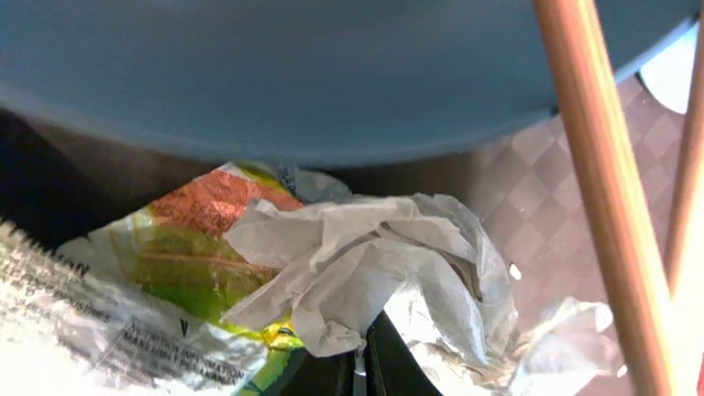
### Compare the yellow-green snack wrapper @ (198, 264) with the surface at (339, 361): which one is closer to the camera?
surface at (339, 361)

### Which is further into the scene, the surface at (502, 171) or the surface at (293, 230)?
surface at (502, 171)

### How far back from the lens is the surface at (285, 281) in millimetres?
94

